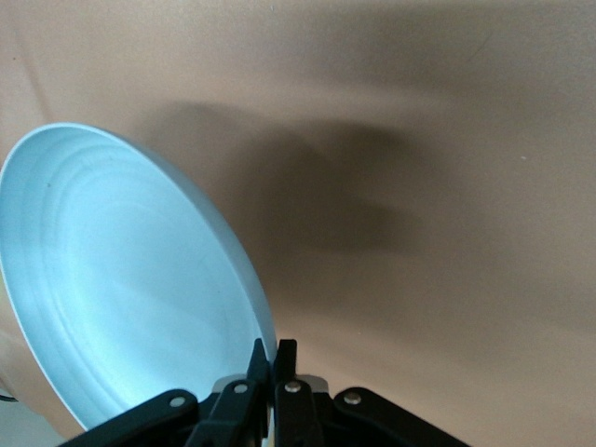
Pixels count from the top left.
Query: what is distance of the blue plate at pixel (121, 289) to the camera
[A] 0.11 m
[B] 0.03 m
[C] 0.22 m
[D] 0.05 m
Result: C
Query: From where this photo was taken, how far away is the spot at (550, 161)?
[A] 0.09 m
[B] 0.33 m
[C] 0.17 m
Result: C
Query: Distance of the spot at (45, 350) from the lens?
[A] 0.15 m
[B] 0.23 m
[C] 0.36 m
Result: B
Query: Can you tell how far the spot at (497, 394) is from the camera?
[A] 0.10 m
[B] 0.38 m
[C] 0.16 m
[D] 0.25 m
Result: D
